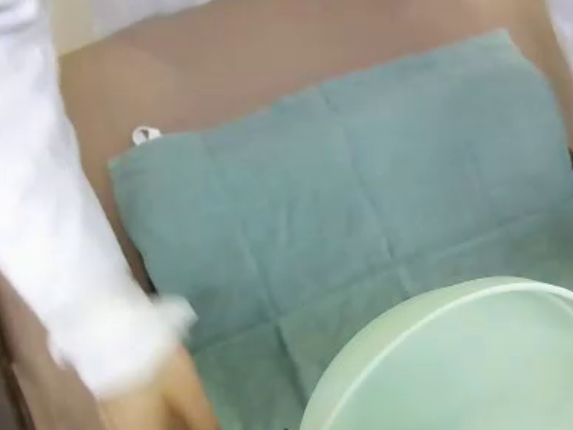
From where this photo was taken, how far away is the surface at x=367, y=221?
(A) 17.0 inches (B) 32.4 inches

(A)

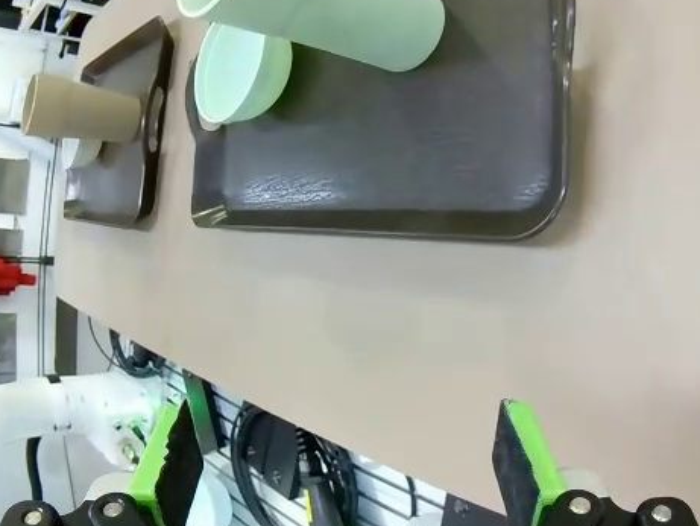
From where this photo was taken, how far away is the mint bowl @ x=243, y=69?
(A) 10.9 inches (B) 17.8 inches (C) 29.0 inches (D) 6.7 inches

(B)

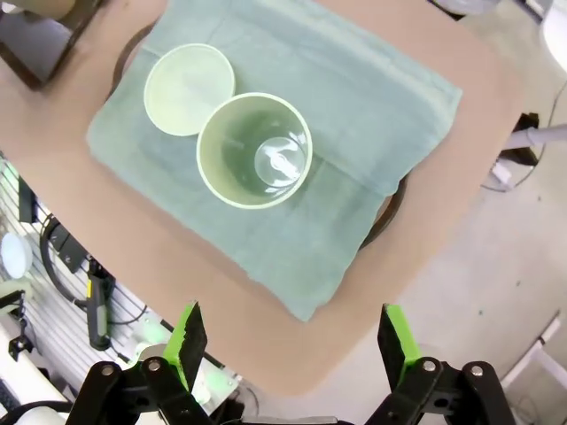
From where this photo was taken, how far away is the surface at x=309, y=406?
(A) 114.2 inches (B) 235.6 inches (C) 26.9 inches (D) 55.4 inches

(D)

